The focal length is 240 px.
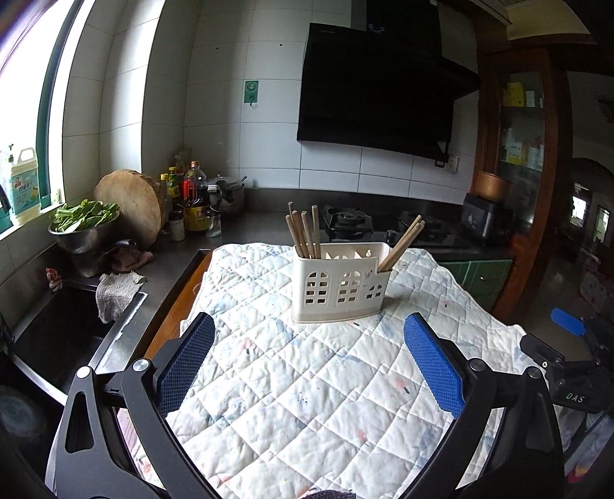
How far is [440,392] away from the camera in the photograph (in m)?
0.07

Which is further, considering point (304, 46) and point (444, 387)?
point (304, 46)

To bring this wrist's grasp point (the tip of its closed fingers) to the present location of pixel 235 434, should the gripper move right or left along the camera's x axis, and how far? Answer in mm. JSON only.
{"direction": "left", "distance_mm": 97}

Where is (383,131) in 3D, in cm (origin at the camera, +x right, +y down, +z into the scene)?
(39.1, -61.2, 109.9)

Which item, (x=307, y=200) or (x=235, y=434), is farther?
(x=307, y=200)

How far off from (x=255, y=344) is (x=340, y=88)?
45.25 inches

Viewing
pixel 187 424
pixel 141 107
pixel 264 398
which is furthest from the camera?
pixel 141 107

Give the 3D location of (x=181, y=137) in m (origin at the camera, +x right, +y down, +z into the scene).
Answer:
(-0.680, -0.587, 1.027)

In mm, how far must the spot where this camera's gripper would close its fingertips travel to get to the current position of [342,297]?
321

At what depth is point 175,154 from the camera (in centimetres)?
99.4

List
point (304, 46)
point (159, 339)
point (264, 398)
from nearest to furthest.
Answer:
point (264, 398), point (159, 339), point (304, 46)

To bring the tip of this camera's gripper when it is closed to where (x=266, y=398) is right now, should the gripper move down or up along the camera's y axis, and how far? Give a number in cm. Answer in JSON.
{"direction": "down", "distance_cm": 18.3}

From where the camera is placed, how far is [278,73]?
98.2 centimetres

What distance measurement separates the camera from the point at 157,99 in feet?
2.28

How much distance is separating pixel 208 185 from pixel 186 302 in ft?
1.81

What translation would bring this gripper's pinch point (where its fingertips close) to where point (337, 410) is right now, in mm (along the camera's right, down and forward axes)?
(40, 195, 145)

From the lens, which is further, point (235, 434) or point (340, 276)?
point (340, 276)

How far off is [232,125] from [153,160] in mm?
473

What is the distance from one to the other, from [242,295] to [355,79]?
43.71 inches

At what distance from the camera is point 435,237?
1.05 m

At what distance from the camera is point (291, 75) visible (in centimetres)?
99.5

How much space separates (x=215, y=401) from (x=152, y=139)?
97.6 centimetres

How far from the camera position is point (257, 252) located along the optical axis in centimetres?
72.4

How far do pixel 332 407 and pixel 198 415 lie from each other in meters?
0.19

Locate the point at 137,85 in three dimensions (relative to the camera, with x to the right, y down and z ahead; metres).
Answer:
(-0.675, -0.636, 0.568)

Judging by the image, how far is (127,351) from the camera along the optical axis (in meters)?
0.33

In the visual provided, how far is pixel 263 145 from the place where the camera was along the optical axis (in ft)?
3.75
